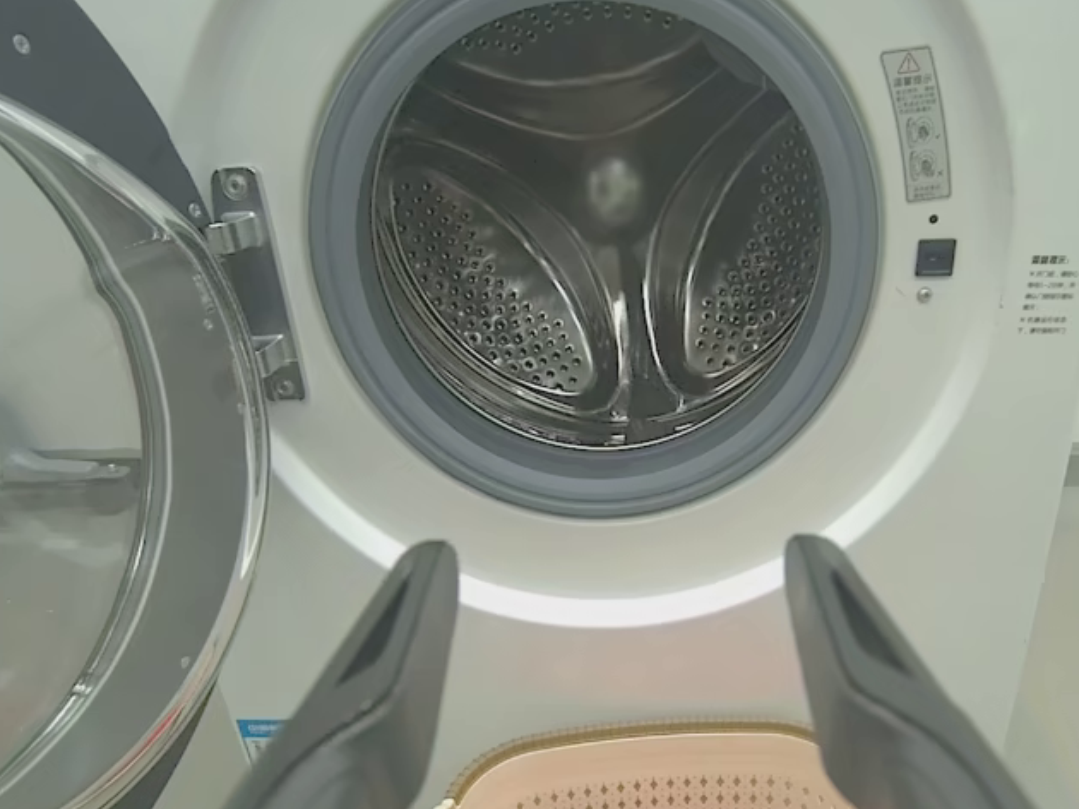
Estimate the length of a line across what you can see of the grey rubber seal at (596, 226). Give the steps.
Physical span ~ 30.9 cm
Edges: (358, 56), (828, 391)
Span in the image = sqrt((828 - 358)**2 + (391 - 56)**2) = 577 px
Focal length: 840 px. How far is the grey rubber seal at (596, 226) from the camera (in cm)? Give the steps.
Depth = focal length * physical span / span in the image = 840 * 30.9 / 577 = 45.0 cm
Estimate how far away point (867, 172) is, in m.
0.413
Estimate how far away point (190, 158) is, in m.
0.446
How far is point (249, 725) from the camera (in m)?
0.592
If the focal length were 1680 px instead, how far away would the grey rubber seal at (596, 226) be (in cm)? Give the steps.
Depth = focal length * physical span / span in the image = 1680 * 30.9 / 577 = 90.0 cm
